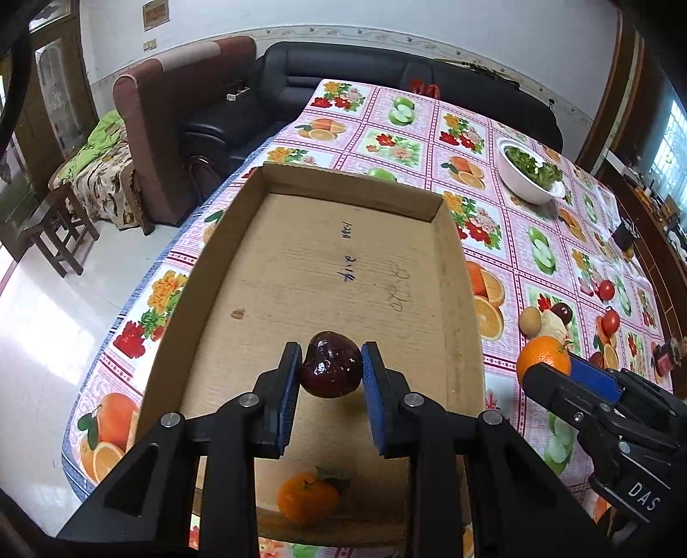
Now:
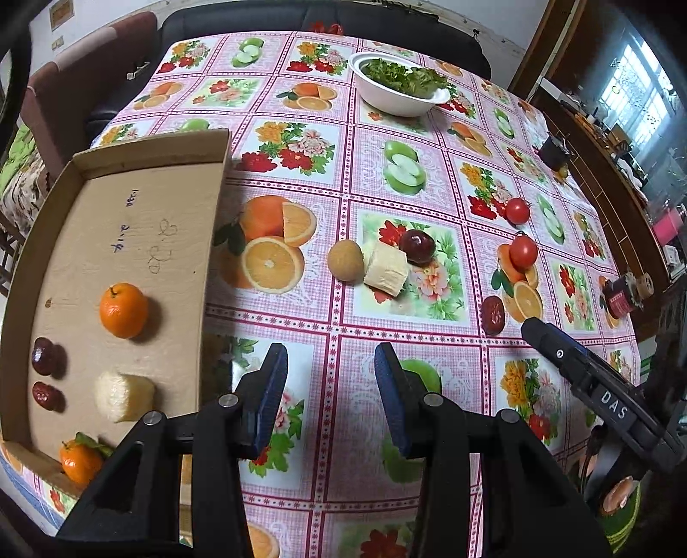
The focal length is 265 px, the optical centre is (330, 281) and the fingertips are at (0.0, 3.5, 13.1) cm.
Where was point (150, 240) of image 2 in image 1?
[383, 278]
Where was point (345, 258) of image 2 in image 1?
[534, 320]
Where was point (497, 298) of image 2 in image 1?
[600, 354]
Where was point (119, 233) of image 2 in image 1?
[343, 263]
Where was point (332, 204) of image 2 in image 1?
[509, 276]
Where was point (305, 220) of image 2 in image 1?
[497, 286]
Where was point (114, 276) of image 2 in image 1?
[345, 304]
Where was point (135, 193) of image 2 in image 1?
[348, 226]
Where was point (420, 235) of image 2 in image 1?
[566, 307]
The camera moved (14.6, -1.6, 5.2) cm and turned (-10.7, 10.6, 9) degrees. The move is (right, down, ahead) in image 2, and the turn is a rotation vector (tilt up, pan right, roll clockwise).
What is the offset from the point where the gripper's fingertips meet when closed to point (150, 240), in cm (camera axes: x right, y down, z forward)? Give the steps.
In image 1: (383, 278)
Lens distortion: too large to triangulate
Depth ≈ 17.6 cm
Right of the camera ≈ -14.5 cm
Down from the camera ≈ -3.3 cm
From the fingertips = (right, down, depth) - fingertips = (-14.5, -3.3, 17.6) - (0.0, 3.5, 13.1) = (-14.5, -6.8, 4.5) cm
Would closing now pinch that exact spot? no
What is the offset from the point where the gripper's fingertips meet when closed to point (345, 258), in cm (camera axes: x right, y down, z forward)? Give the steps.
In image 1: (534, 320)
Lens distortion: too large to triangulate
Depth ≈ 17.6 cm
Right of the camera = (x - centre x) × depth / focal length = (345 - 330) × 17.6 / 265 = 1.0 cm
Down from the camera = (y - centre y) × depth / focal length = (258 - 281) × 17.6 / 265 = -1.5 cm
From the fingertips = (right, down, depth) - fingertips = (1.0, -1.5, 17.6) - (0.0, 3.5, 13.1) = (1.0, -5.0, 4.5) cm
Would closing now pinch that exact spot? no
